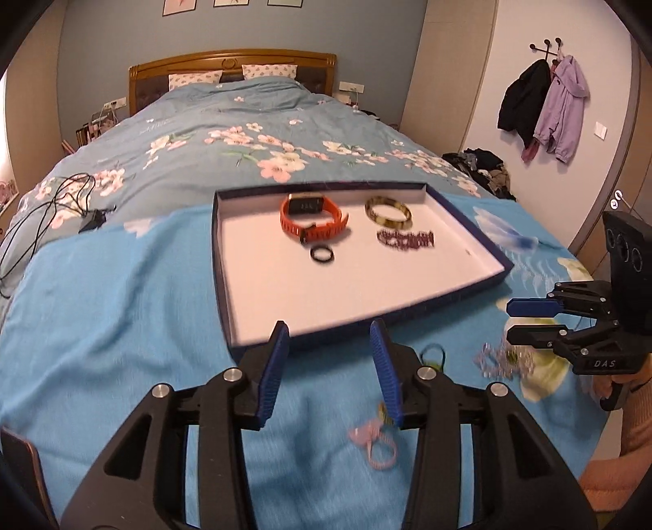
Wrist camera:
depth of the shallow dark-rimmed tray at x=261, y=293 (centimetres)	19.7
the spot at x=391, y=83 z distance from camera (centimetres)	201.8
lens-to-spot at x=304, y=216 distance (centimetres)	28.2
